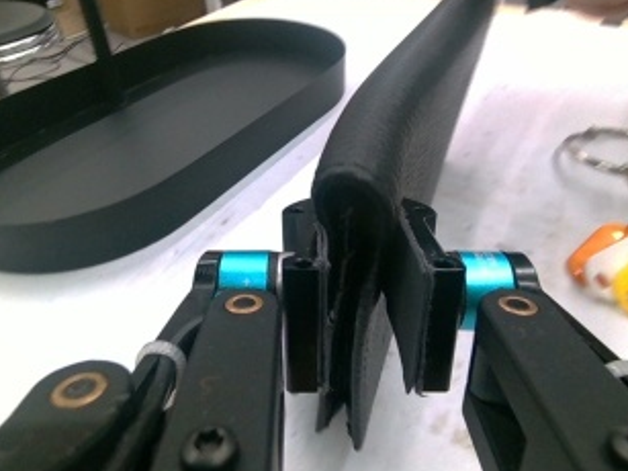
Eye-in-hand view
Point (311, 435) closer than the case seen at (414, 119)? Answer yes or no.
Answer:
no
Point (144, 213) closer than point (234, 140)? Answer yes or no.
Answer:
yes
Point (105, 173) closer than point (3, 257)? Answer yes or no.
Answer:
no
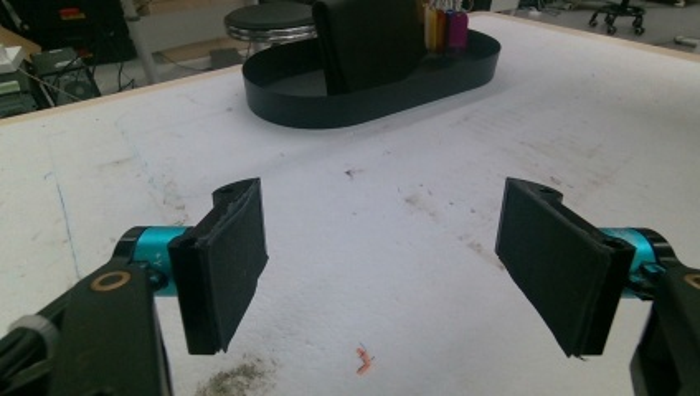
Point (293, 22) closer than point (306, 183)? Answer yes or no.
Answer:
no
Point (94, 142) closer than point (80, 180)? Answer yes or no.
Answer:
no
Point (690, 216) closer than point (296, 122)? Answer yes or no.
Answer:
yes
